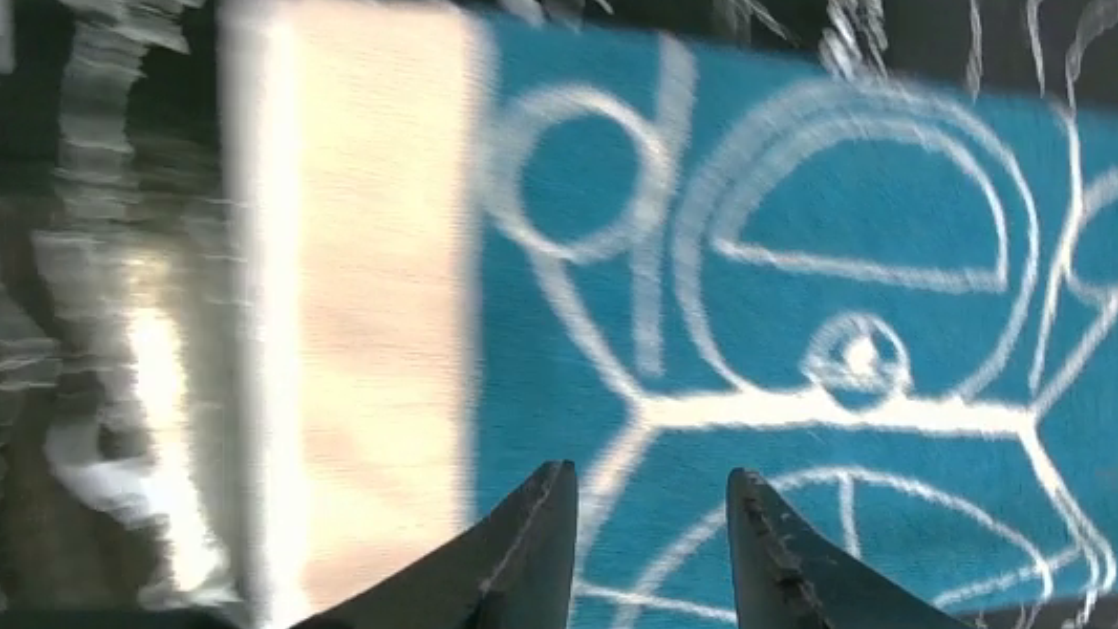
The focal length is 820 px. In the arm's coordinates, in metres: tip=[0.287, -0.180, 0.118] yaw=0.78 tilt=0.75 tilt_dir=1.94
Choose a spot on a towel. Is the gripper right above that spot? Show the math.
Towel: at (661, 261)
Going straight down, the gripper lands at: (543, 391)
Offset right in the image ≈ 0.034 m
Offset up in the image ≈ 0.037 m
Image right, in the arm's axes = (cos(yaw), sin(yaw)) = (cos(0.78), sin(0.78)) = (0.711, 0.703)
Image up, in the arm's axes = (-sin(yaw), cos(yaw)) = (-0.703, 0.711)
Move = offset right × image right + offset up × image up = 0.034 × (0.711, 0.703) + 0.037 × (-0.703, 0.711) = (-0.002, 0.050) m
Goal = tip + move = (0.287, -0.180) + (-0.002, 0.050) = (0.285, -0.130) m
Distance to move = √((-0.002)² + 0.050²) = 0.050 m
Lined up (within 0.02 m)? 0.050 ≥ 0.02, so no
